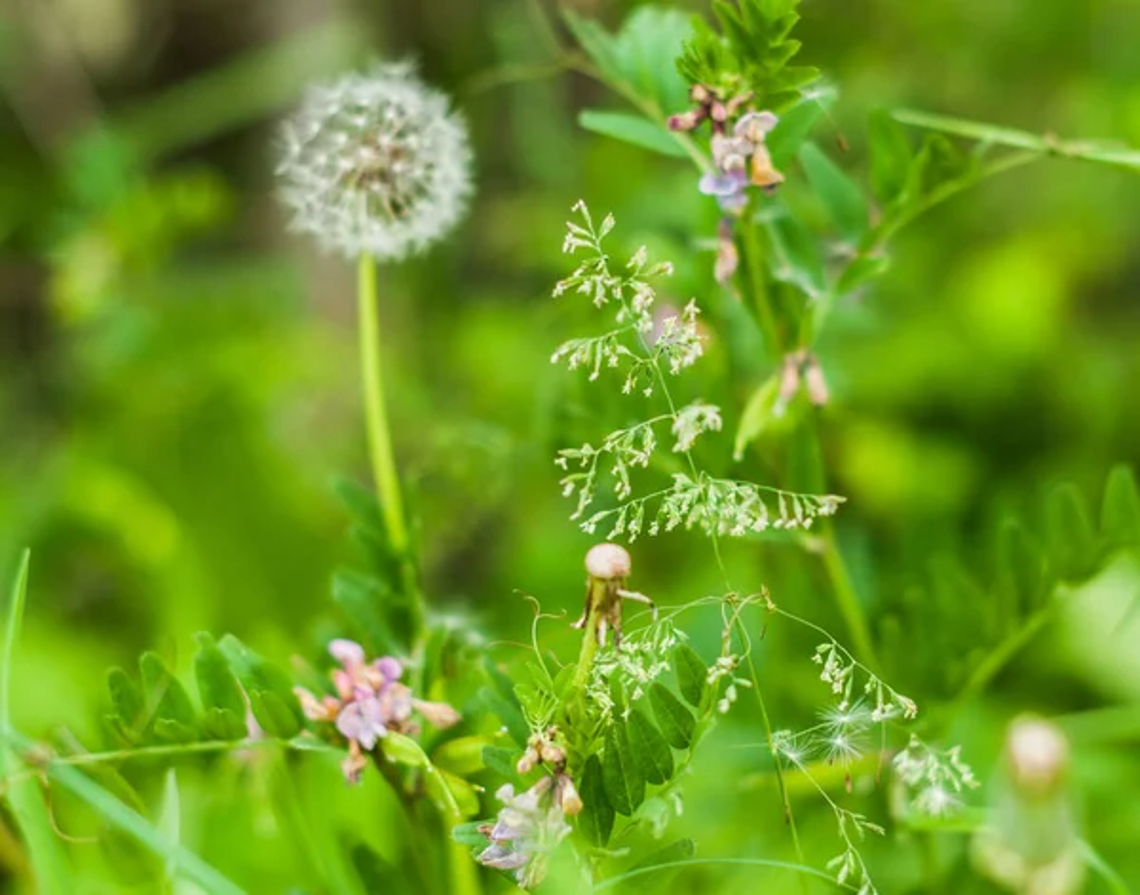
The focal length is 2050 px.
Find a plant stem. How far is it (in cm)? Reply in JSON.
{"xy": [384, 439], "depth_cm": 48.5}
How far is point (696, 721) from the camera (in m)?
0.401
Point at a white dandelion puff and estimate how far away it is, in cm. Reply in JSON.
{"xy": [375, 164], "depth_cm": 48.4}
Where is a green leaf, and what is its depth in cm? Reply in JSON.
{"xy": [633, 132], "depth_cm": 46.6}
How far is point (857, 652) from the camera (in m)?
0.478
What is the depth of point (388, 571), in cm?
48.4
